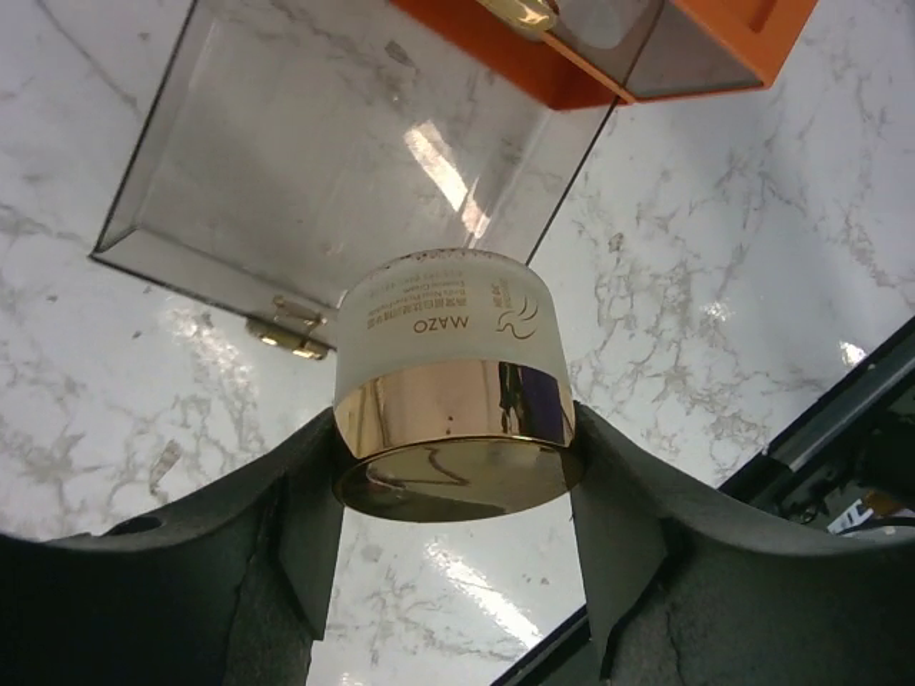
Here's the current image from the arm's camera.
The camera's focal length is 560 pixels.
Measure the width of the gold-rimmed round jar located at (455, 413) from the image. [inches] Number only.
1.9
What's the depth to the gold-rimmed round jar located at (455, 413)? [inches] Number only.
3.9
